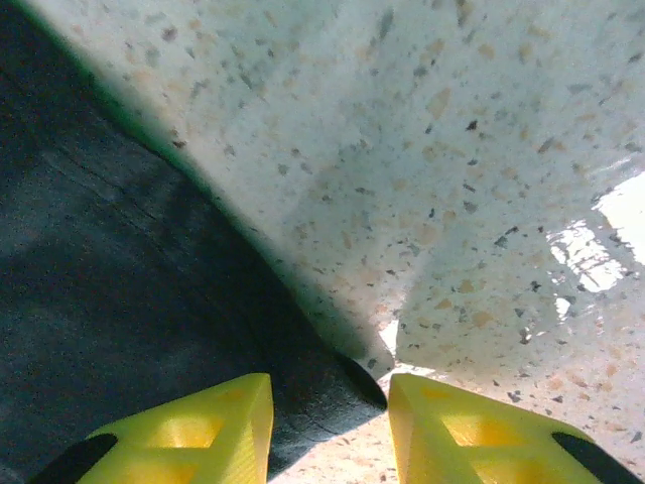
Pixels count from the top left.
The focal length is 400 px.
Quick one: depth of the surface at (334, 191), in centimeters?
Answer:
8.5
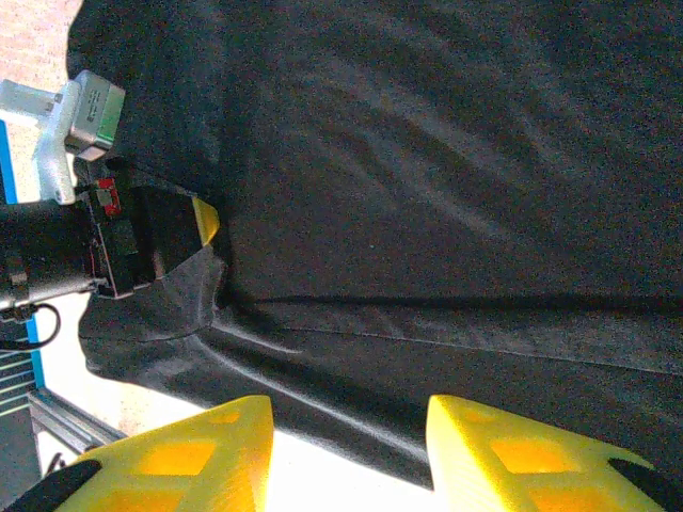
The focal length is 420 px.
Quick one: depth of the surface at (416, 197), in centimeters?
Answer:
22.9
